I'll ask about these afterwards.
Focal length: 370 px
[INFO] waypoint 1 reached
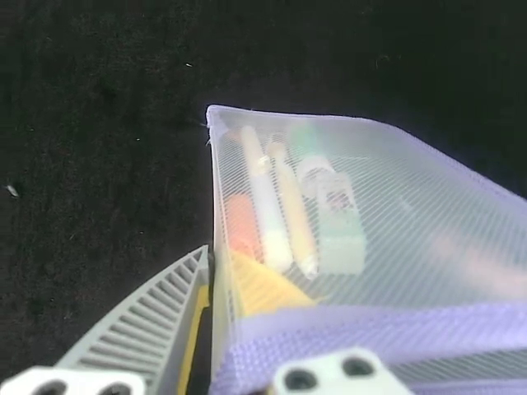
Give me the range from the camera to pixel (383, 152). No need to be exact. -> ~0.25 metres.
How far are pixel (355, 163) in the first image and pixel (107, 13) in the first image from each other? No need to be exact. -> ~0.18 metres.
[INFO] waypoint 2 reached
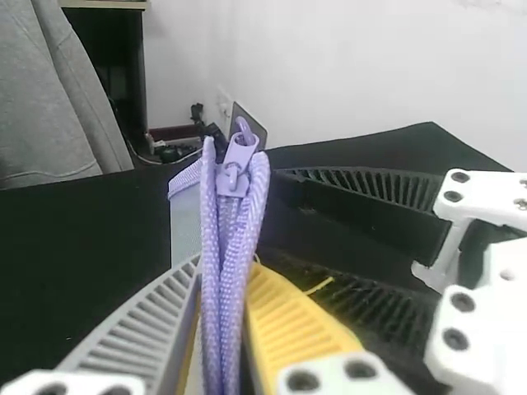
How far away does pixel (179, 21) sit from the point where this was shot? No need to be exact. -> ~1.55 metres.
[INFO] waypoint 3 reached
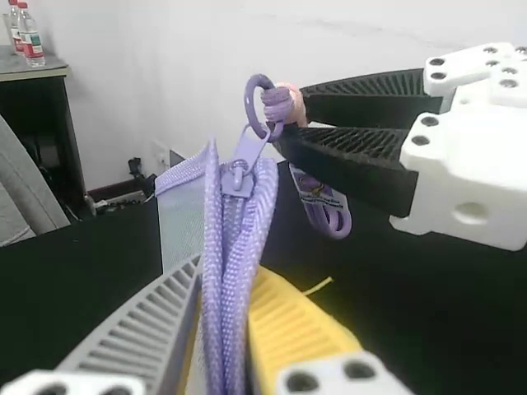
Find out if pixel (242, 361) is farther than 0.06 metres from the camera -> Yes.
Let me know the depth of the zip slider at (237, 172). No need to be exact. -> ~0.12 metres.
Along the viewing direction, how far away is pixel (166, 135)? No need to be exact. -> ~1.57 metres.
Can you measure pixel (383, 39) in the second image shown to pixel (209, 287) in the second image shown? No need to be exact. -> ~0.82 metres.
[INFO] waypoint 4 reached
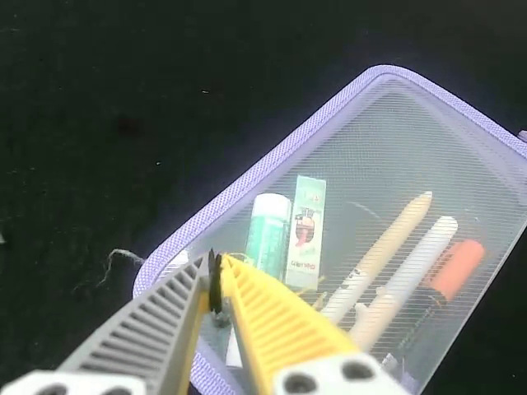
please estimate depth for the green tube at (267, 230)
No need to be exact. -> ~0.19 metres.
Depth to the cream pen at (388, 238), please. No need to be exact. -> ~0.20 metres.
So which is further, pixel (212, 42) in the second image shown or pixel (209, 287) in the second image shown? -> Pixel (212, 42) in the second image shown.
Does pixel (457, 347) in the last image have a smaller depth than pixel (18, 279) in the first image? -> Yes.
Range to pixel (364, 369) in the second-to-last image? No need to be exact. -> ~0.07 metres.
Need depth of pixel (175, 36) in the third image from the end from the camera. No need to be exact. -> ~1.57 metres.
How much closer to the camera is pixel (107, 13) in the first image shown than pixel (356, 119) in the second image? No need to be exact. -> 0.67 metres.
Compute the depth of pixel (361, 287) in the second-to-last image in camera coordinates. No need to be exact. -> ~0.44 metres.
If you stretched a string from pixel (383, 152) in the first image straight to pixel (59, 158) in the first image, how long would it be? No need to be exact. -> ~0.22 metres.
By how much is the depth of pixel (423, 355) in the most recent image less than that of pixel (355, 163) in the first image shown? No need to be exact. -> 0.07 metres.
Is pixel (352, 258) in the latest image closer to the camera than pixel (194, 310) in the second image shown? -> No.
